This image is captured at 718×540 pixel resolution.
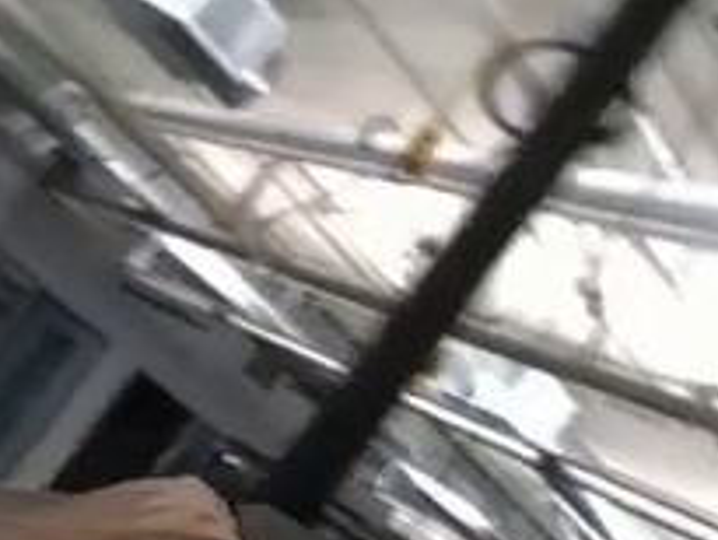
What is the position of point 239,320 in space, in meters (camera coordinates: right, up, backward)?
(-0.580, -0.244, -5.406)

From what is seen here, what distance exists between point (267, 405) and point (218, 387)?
0.252 meters

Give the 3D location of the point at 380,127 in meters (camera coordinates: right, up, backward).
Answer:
(0.055, 0.524, -4.382)

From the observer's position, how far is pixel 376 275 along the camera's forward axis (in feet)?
16.197

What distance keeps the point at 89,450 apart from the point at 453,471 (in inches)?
66.36

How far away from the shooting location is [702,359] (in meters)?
4.142

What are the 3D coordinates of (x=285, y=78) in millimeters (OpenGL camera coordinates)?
(-301, 728, -4442)

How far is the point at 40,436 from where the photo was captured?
517.7cm

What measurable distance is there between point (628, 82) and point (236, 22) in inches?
141.13

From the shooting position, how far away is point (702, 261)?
375.4 centimetres

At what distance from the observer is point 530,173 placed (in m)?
0.732

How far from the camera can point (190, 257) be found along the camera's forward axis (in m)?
5.387

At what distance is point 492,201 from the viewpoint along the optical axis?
72.9 centimetres

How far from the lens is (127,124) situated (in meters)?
5.308

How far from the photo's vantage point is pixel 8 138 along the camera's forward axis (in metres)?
5.406
